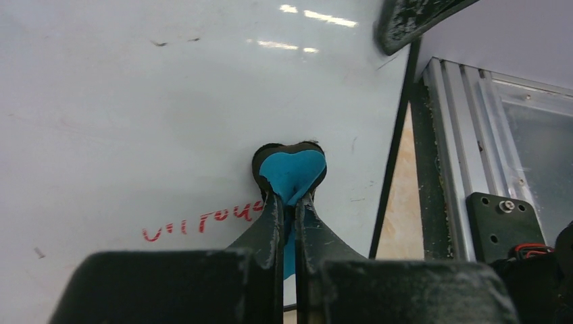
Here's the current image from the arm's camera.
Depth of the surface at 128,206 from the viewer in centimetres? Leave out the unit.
15.7
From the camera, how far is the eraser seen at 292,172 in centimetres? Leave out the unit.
13.2
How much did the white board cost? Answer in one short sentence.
The photo can't tell me what the board cost.
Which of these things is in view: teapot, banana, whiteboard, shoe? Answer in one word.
Whiteboard
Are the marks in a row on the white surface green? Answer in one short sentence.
No, the marks are red.
